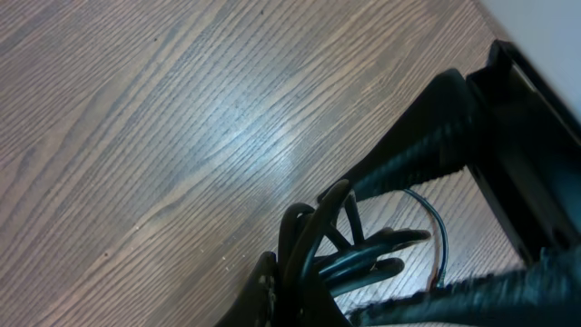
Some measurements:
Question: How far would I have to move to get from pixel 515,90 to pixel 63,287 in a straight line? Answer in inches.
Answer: 14.3 inches

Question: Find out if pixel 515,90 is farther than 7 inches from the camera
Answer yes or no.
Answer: No

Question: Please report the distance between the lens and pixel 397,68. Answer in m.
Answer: 0.334 meters

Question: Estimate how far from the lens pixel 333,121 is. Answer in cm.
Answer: 31.9 centimeters

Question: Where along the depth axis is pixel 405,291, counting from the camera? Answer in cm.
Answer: 31.6 centimeters

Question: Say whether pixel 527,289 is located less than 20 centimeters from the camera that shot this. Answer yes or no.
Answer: Yes

